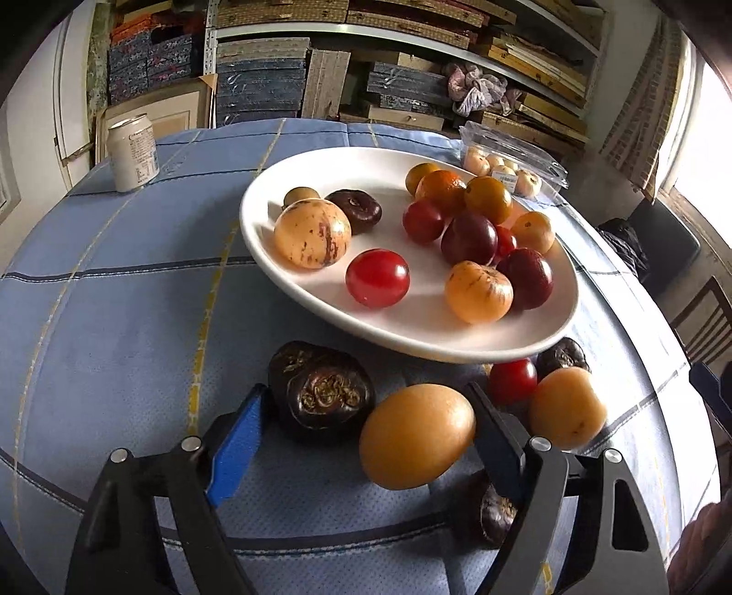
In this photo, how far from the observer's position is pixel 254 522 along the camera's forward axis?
3.29 inches

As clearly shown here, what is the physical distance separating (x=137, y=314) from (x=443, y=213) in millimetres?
224

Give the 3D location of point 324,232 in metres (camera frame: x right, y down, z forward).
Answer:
(-0.023, -0.042, 0.144)

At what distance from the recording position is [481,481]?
0.108 metres

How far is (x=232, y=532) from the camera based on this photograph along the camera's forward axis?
78mm

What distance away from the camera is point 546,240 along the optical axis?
0.643 feet

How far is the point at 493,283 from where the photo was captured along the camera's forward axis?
139 millimetres

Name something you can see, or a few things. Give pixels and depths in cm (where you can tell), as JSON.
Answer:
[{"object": "white plate", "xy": [540, 330], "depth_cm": 14.3}, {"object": "orange fruit", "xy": [417, 442], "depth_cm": 8.2}, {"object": "worktop", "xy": [115, 330]}]

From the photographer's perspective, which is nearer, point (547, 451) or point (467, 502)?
point (547, 451)

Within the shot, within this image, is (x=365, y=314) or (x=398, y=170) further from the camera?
(x=398, y=170)

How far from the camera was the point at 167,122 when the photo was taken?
735mm

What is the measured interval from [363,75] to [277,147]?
42.27 inches

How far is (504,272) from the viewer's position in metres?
0.158

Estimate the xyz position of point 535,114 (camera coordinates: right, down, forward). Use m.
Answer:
(0.800, -0.936, 0.910)

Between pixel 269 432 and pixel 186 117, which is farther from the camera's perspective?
pixel 186 117

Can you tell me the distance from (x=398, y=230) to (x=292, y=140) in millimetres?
274

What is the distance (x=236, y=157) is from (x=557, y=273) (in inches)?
14.88

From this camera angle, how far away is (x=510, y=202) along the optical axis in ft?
0.613
